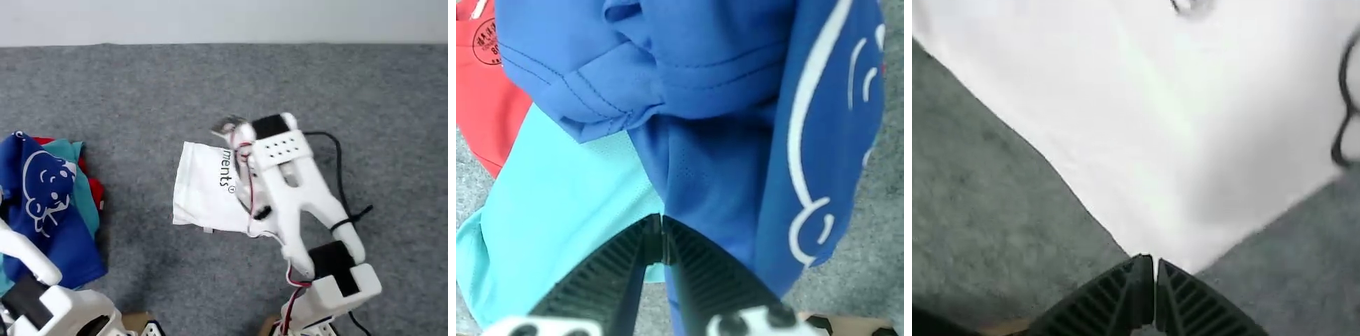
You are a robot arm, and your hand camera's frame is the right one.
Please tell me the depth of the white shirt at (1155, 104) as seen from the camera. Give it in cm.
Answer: About 17.1 centimetres
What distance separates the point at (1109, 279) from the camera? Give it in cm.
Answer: About 12.0 centimetres
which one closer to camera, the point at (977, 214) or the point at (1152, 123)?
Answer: The point at (1152, 123)
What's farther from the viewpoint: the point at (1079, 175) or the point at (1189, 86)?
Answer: The point at (1079, 175)
